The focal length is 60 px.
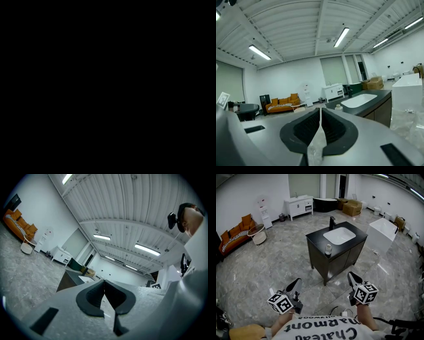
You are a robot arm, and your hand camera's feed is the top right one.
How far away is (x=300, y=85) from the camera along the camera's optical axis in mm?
3534

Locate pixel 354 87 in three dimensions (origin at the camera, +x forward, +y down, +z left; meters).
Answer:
(3.256, 0.242, -1.912)

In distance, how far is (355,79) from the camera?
4.242m

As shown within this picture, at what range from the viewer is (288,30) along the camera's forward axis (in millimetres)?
1501

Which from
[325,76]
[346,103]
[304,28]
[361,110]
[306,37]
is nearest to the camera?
[361,110]

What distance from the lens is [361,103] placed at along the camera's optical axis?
0.805 meters

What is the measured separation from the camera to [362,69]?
4392 mm

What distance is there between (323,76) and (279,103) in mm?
2998

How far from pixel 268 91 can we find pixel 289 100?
1573mm

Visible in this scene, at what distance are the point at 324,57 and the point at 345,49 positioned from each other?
1439 mm

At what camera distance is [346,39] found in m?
2.658

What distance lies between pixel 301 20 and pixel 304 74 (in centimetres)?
267.4

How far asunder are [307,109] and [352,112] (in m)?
2.630

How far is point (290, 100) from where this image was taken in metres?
3.233

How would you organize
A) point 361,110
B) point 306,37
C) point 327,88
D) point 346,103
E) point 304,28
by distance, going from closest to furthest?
1. point 361,110
2. point 346,103
3. point 304,28
4. point 306,37
5. point 327,88

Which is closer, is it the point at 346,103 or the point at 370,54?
the point at 346,103

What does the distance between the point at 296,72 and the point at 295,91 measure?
1.068 meters

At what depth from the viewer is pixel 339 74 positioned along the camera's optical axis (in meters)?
4.057

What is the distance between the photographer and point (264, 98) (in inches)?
117.37

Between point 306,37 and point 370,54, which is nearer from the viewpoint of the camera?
point 306,37

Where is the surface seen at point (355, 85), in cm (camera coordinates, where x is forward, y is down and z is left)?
(327.8, 15.3, -203.5)

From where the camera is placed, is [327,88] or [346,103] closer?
[346,103]

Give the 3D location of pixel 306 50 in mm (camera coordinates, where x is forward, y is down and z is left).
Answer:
(3034, -1751, 750)
